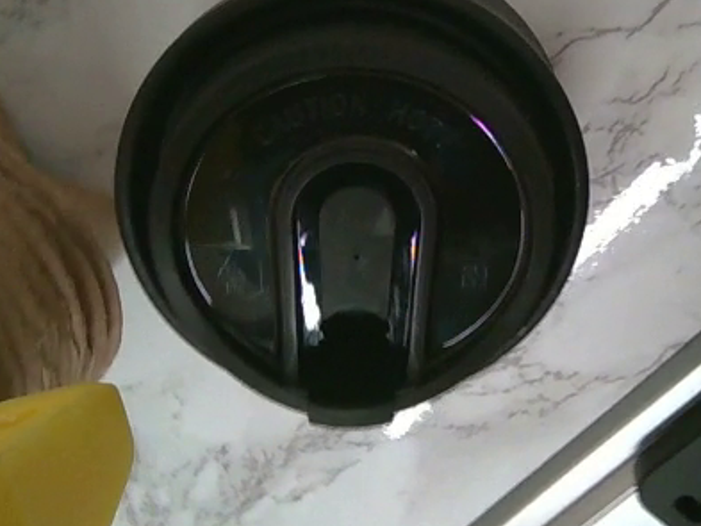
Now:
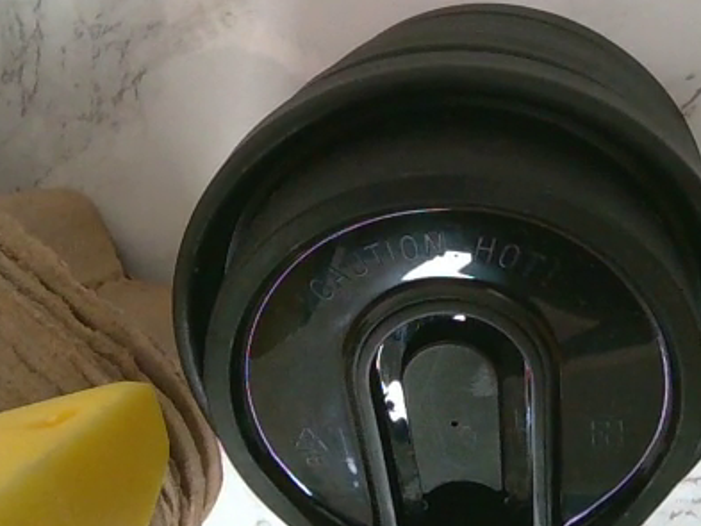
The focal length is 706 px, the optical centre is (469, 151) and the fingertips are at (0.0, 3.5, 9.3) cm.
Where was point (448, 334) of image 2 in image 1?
[360, 180]
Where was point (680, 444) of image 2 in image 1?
[527, 290]
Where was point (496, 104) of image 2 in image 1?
[416, 10]
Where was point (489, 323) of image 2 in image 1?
[394, 173]
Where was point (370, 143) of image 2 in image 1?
[313, 24]
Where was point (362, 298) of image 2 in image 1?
[294, 145]
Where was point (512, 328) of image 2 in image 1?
[411, 178]
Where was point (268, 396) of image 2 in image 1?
[201, 227]
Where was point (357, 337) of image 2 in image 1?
[285, 178]
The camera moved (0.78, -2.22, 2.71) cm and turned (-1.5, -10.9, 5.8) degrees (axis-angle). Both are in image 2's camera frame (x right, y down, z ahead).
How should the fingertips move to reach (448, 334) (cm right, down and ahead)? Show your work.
Same point in image 1: (360, 180)
Lens distortion: small
Corrected for the turn = (360, 180) rotated by (1.5, 10.9, -5.8) degrees = (497, 165)
Shift in y = 165 - 334 = -169 px
Pixels from centre = 165 - 151 = 14 px
Depth = (focal length × move down - pixels from centre × move ahead) / shift = (706 × (-2.22) - 14 × 2.71) / (-169) = (-1567.32 - 37.94) / (-169) = -1605.26 / (-169) = 9.5 cm
Right of the camera = (x - centre x) × depth / focal length = (448 - 469) × 9.5 / 706 = -0.3 cm
Down from the camera = (y - centre y) × depth / focal length = (334 - 151) × 9.5 / 706 = 2.5 cm
From the fingertips = (right, down, depth) - fingertips = (-0.3, 2.5, 9.5) - (0.0, 3.5, 9.3) = (-0.3, -1.0, 0.2) cm
Between the fingers? maybe
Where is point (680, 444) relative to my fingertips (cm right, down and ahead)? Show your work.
Same point in image 1: (527, 290)
Lens distortion: small
Corrected for the turn = (527, 290) rotated by (1.5, 10.9, -5.8) degrees = (679, 262)
Shift in y = 262 - 444 = -182 px
Pixels from centre = 262 - 151 = 111 px
Depth = (focal length × move down - pixels from centre × move ahead) / shift = (706 × (-2.22) - 111 × 2.71) / (-182) = (-1567.32 - 300.81) / (-182) = -1868.13 / (-182) = 10.3 cm
Right of the camera = (x - centre x) × depth / focal length = (680 - 469) × 10.3 / 706 = 3.1 cm
Down from the camera = (y - centre y) × depth / focal length = (444 - 151) × 10.3 / 706 = 4.3 cm
From the fingertips = (right, down, depth) - fingertips = (3.1, 4.3, 10.3) - (0.0, 3.5, 9.3) = (3.1, 0.8, 1.0) cm
Between the fingers? maybe
